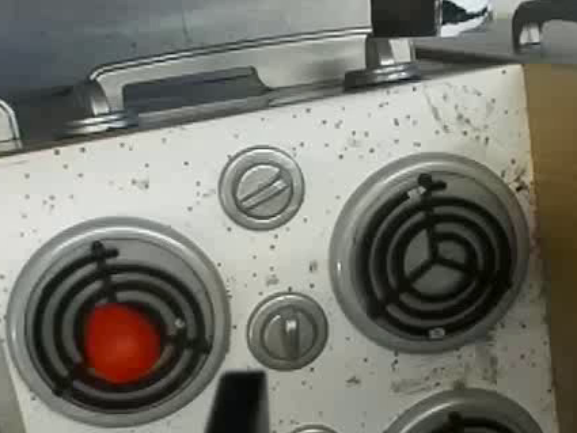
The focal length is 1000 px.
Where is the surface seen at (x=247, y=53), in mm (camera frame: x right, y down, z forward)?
(-28, -115, 726)

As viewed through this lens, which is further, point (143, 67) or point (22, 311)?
point (143, 67)

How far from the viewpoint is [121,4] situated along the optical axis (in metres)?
1.13

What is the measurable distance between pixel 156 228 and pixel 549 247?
24.7cm

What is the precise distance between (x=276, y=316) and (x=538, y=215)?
181 mm

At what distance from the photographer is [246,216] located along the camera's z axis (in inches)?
24.08

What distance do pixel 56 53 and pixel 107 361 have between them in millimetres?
616

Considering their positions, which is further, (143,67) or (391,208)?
(143,67)

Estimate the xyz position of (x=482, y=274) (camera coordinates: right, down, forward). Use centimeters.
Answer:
(12.5, 3.8, 63.0)

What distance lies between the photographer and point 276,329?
632mm

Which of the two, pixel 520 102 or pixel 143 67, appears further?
pixel 143 67

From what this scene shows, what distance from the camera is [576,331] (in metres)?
0.61

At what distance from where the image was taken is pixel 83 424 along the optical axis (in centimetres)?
62.5

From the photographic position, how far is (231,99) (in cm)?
67.2

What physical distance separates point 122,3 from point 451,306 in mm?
641

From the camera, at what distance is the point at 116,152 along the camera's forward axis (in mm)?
606

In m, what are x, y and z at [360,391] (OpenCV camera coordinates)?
(0.047, 0.115, 0.645)

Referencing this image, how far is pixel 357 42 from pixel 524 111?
157mm

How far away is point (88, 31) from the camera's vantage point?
1128mm

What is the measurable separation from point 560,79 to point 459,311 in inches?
6.26

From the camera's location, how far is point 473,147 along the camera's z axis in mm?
623
